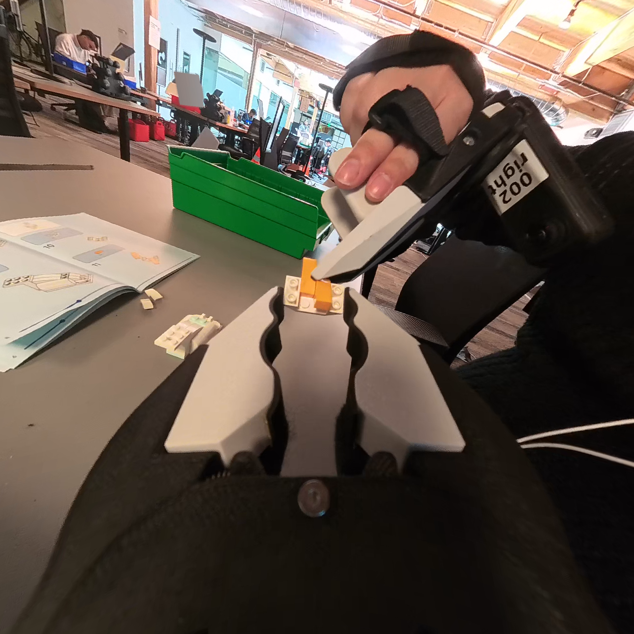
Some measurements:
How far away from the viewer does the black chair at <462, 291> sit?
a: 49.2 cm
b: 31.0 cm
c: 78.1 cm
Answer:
c: 78.1 cm
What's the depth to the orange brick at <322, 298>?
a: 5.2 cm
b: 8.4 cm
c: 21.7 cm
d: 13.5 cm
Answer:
d: 13.5 cm
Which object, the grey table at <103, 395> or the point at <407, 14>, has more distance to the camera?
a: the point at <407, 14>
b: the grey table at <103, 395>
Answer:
a: the point at <407, 14>
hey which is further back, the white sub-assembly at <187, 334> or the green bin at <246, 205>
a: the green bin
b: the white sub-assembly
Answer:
a: the green bin
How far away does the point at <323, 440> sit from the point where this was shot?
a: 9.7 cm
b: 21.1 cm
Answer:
b: 21.1 cm
